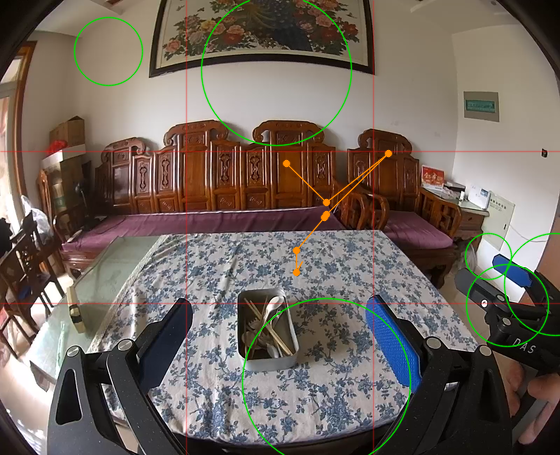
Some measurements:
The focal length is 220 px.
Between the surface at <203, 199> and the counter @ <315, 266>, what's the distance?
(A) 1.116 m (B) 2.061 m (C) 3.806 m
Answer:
(A) 1.116 m
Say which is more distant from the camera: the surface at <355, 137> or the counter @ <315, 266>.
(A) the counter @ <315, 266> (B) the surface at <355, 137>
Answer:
(B) the surface at <355, 137>
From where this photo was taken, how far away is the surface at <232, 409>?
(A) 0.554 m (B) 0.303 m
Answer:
(B) 0.303 m
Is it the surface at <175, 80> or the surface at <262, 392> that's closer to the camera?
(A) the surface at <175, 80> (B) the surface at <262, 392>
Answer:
(B) the surface at <262, 392>
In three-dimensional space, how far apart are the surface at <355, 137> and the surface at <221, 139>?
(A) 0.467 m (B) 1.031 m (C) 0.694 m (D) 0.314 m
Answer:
(B) 1.031 m
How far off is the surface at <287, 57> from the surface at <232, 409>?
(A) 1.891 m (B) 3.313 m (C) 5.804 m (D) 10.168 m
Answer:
(A) 1.891 m
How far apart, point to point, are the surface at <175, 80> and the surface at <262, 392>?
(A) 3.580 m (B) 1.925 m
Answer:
(B) 1.925 m
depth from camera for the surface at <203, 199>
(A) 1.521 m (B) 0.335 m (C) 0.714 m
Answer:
(A) 1.521 m
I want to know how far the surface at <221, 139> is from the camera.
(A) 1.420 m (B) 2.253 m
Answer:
(A) 1.420 m
